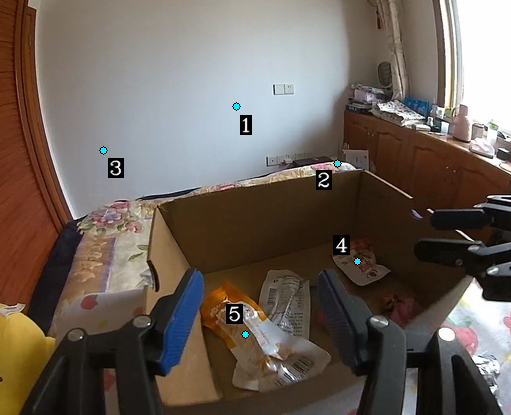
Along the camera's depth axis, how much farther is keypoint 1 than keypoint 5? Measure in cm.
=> Approximately 148.9 centimetres.
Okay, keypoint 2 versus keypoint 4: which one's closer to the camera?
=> The closer one is keypoint 4.
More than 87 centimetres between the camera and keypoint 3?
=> Yep.
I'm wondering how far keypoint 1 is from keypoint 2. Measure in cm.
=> I'd say 90.9 centimetres.
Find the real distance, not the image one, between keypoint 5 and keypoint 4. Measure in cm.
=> Straight line: 19.6 centimetres.
